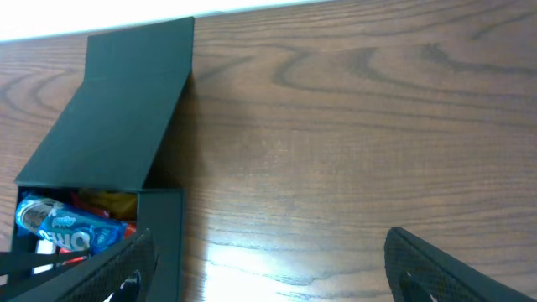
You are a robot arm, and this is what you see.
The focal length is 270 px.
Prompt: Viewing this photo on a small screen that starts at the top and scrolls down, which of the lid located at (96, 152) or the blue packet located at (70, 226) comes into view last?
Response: the blue packet

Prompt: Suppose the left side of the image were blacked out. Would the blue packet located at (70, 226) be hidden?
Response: yes

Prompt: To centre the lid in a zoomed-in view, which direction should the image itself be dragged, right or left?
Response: right

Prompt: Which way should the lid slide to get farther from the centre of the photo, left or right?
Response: left

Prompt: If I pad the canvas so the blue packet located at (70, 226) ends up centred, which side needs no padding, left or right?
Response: right

